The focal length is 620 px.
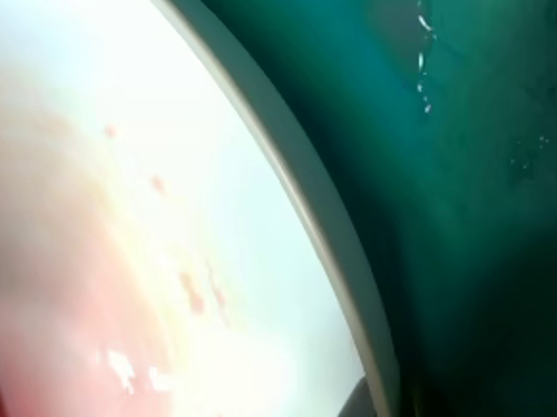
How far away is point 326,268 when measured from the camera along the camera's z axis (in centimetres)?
9.2

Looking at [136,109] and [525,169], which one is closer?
[525,169]

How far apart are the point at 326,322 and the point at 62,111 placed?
64mm

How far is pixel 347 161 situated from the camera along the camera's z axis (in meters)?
0.09

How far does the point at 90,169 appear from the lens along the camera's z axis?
124 millimetres

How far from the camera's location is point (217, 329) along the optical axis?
11.5 cm

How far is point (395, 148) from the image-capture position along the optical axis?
0.291 feet

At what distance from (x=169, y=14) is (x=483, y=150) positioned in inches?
2.07

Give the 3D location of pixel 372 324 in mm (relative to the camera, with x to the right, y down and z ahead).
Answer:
(14, 17, 92)

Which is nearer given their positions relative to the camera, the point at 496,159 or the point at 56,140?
the point at 496,159

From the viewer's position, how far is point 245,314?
4.34 inches

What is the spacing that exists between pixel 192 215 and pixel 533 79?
62 millimetres

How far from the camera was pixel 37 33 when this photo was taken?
0.12m

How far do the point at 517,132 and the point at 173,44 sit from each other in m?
0.06

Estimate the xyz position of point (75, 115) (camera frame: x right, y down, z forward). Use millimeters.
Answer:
(-36, -17, 123)

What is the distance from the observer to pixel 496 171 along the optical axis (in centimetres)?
8.0

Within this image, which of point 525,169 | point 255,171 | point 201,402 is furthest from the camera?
point 201,402

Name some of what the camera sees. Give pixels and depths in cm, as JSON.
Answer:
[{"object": "pink smears", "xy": [203, 293], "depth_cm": 11.5}]
